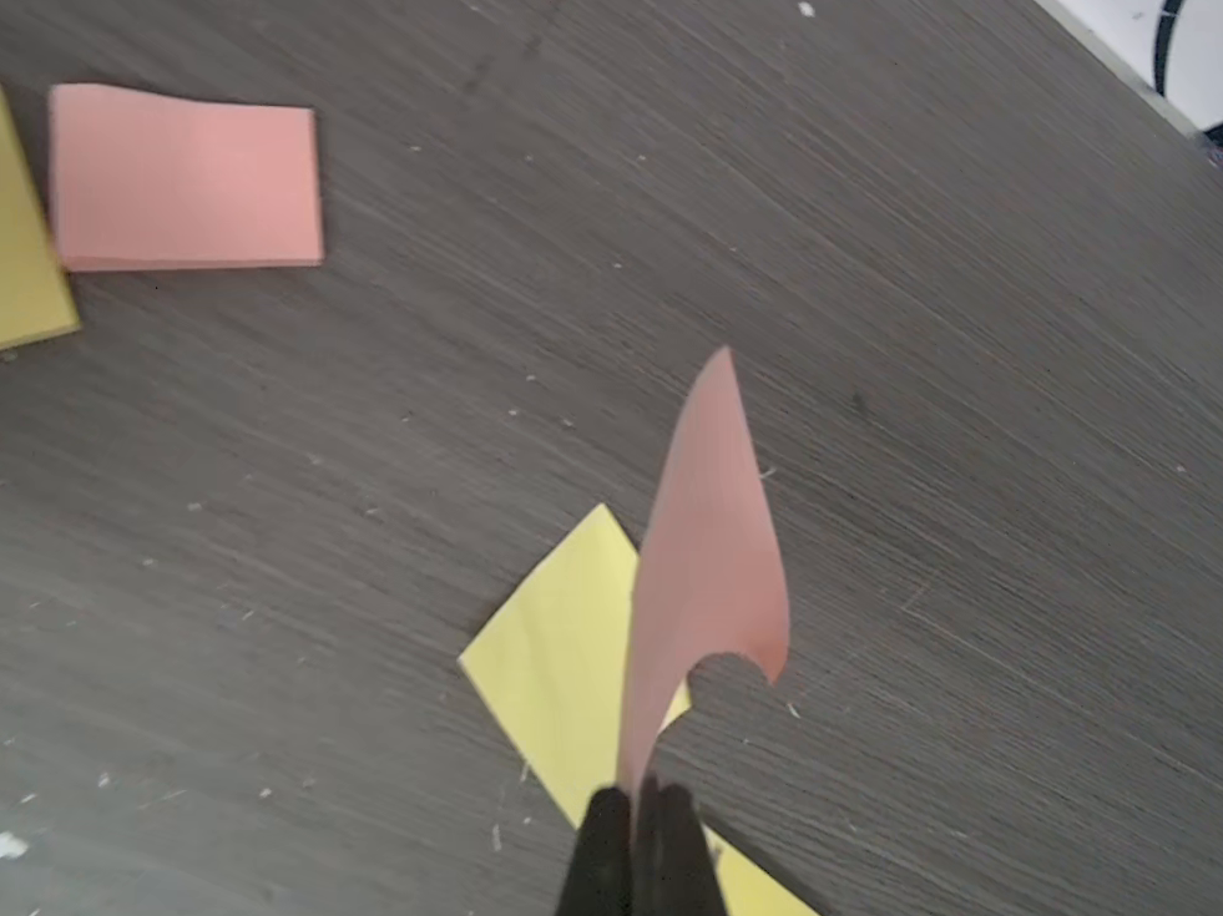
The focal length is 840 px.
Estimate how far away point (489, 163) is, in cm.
32.6
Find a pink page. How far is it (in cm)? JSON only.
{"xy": [185, 182], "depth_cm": 27.0}
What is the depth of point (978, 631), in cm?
38.1
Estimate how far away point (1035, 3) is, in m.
0.48
